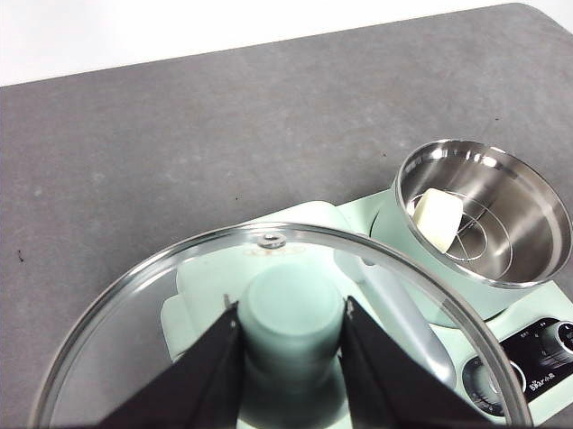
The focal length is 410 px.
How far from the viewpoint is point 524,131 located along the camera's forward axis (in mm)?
642

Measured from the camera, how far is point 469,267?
1.363 feet

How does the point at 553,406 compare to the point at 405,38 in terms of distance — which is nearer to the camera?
the point at 553,406

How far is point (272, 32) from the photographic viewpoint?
689mm

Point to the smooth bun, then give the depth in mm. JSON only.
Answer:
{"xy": [437, 217], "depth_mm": 366}

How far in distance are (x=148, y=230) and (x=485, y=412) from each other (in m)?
0.37

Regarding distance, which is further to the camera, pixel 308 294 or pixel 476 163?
pixel 476 163

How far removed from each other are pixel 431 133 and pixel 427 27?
0.962 feet

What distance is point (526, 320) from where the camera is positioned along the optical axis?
38.8 cm

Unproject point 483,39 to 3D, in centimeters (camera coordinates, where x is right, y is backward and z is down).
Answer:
(37.5, -78.1, -33.5)

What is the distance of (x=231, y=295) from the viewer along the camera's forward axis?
0.18 metres

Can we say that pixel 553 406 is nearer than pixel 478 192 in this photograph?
Yes

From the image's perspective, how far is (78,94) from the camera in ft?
1.87

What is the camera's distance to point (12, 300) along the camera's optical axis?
39.7cm

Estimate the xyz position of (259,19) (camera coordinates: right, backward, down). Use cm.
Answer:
(-4.3, -65.9, -31.3)

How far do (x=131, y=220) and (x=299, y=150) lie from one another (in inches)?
9.21

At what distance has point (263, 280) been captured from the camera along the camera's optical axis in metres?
0.11

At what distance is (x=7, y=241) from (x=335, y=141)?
40.7 cm
